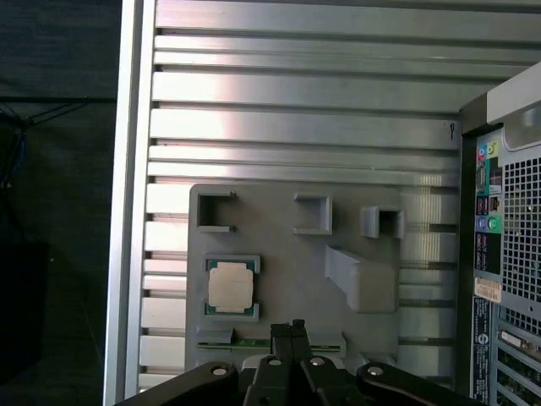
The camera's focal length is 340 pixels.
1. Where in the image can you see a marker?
no marker visible
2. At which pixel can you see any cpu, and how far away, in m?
231,285, 0.329 metres
